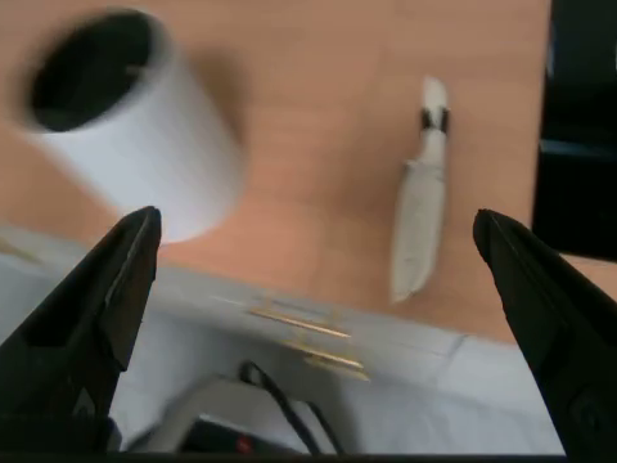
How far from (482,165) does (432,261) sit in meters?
0.135

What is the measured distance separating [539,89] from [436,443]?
0.882 meters

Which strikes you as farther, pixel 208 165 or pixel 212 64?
pixel 212 64

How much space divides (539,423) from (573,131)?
32.62 inches

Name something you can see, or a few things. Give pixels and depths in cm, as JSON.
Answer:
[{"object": "holder", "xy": [131, 122], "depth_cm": 33.2}, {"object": "knife", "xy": [420, 193], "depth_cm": 46.5}]

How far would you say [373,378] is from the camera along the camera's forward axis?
1137mm

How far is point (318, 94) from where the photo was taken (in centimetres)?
57.2

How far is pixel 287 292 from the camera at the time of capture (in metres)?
0.457

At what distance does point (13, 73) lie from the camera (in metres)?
0.719

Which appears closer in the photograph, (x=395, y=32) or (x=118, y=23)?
(x=118, y=23)

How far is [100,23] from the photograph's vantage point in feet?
1.268

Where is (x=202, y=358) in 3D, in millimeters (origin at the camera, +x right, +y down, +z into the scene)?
(-326, 387, 1266)

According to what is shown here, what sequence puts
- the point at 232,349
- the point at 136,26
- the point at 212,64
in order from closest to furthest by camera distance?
the point at 136,26 < the point at 212,64 < the point at 232,349

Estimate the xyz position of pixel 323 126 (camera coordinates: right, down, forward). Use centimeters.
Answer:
(1.8, -13.6, 54.6)

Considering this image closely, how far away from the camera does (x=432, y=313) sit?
1.386 ft

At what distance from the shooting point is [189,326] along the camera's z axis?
130.6cm

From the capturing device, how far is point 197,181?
0.426 metres

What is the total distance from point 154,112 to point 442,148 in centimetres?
31.8
